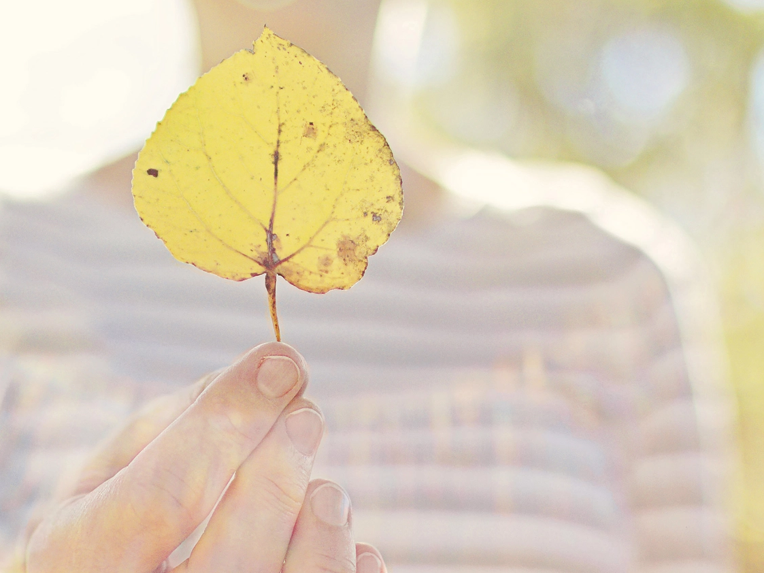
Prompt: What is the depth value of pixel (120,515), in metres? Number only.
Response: 0.263

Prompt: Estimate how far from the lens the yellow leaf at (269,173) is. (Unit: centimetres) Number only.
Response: 25.8

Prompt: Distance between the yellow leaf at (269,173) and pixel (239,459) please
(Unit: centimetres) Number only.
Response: 7.0

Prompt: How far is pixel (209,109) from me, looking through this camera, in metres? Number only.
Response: 0.253

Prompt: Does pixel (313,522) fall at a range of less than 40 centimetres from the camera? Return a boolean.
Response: true

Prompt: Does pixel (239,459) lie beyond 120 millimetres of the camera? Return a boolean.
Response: true

